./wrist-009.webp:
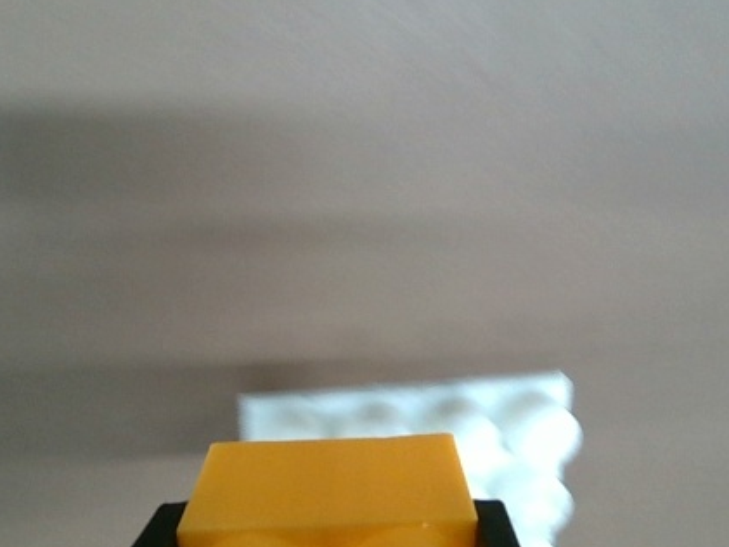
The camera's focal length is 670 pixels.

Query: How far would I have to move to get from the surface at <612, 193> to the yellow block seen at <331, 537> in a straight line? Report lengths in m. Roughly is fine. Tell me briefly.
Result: About 0.17 meters, straight-line.
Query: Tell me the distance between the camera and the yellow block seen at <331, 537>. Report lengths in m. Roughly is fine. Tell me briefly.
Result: 0.14 meters or so.
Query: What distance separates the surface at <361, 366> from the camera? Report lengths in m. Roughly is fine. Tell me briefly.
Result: 0.26 meters, roughly.
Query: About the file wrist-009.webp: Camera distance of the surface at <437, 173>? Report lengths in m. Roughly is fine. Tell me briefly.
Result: That's 0.24 meters.
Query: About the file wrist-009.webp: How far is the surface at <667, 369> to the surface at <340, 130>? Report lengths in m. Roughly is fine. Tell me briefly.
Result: roughly 0.17 meters
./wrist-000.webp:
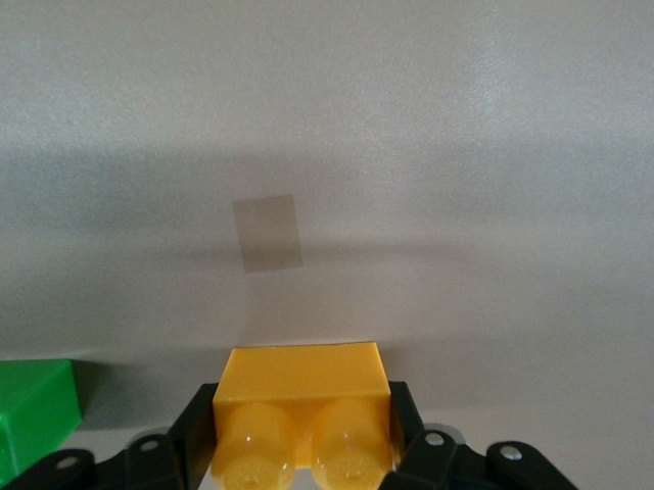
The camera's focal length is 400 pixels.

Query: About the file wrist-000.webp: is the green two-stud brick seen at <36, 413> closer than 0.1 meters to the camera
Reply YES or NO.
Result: NO
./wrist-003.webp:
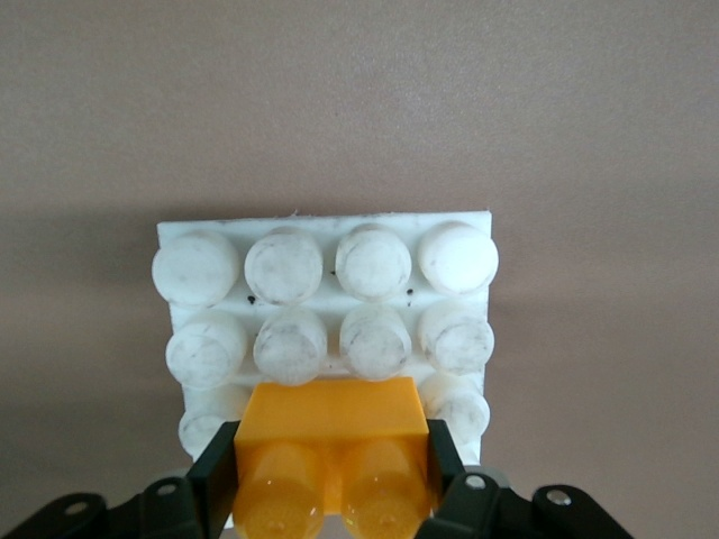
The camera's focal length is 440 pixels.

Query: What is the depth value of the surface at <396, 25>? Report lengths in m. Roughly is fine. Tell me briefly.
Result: Its depth is about 0.15 meters.
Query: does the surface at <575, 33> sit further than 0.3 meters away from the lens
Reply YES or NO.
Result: NO
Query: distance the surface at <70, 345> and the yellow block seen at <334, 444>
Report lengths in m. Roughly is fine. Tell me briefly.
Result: approx 0.12 meters
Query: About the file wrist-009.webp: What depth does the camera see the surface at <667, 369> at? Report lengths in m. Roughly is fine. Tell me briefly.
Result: Maybe 0.28 meters.
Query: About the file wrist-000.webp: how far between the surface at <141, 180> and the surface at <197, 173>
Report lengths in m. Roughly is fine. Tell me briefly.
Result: Somewhere around 0.02 meters.
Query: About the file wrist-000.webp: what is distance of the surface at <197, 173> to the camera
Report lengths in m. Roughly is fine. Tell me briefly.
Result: The surface at <197, 173> sits about 0.15 meters away.
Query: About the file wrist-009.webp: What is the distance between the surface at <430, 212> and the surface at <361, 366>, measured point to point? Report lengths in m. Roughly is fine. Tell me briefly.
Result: approx 0.06 meters
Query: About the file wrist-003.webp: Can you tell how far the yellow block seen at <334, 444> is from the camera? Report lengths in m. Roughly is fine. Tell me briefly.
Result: 0.14 meters or so.
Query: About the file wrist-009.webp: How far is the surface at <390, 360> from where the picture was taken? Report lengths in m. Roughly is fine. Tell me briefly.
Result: Looks like 0.26 meters.
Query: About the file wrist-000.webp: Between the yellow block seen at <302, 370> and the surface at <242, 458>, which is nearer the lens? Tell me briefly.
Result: The surface at <242, 458> sits closer.
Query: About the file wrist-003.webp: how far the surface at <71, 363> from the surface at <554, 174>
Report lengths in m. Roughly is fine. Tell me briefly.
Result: Close to 0.21 meters.
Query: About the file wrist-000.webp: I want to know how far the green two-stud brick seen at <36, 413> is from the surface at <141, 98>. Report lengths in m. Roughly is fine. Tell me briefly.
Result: Best guess: 0.12 meters.
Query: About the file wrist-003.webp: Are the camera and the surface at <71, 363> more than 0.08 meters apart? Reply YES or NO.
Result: YES
